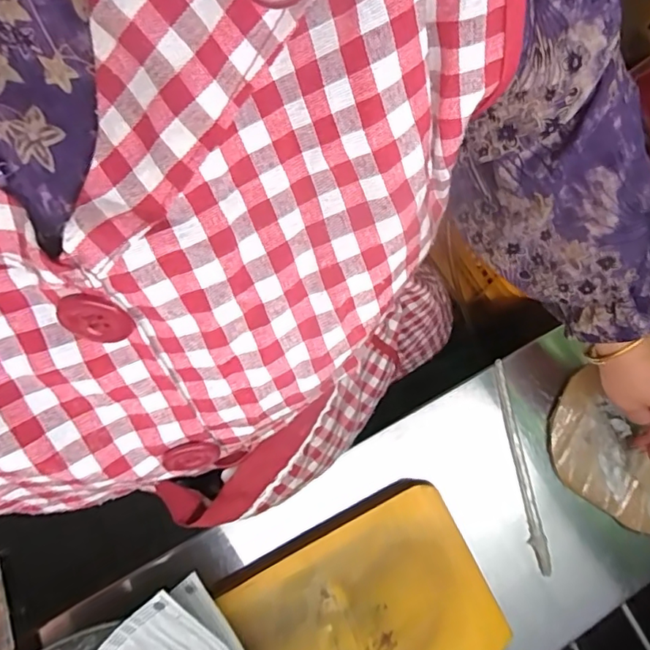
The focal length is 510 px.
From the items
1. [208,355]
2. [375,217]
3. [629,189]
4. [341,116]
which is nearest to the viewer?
[341,116]

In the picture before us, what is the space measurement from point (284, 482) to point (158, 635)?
0.14 m

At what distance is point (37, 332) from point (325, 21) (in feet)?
0.46

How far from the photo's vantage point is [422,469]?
0.52 meters

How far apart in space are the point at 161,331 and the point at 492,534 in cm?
41.7

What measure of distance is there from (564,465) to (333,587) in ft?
0.79

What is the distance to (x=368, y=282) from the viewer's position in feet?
0.61

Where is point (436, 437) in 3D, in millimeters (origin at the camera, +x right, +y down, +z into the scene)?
(113, 111, 516)

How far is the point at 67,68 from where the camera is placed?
0.15m

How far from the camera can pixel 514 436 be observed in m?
0.50

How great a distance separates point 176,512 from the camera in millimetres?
362

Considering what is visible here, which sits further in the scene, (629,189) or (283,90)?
(629,189)

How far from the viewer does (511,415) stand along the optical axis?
50.5cm

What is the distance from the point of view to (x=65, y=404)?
206mm

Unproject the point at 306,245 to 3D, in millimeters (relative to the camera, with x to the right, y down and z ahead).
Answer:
(-6, -29, 182)

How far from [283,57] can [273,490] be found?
30.6 cm

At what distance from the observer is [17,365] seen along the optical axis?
0.19m

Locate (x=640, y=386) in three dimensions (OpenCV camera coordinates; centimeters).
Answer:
(25.5, 5.0, 39.6)

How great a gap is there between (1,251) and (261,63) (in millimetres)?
102

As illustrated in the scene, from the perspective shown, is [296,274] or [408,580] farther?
[408,580]

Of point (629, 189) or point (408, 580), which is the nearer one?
point (629, 189)

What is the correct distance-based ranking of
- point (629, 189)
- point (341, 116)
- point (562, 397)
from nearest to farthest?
point (341, 116) < point (629, 189) < point (562, 397)

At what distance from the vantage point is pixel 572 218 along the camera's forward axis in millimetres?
340
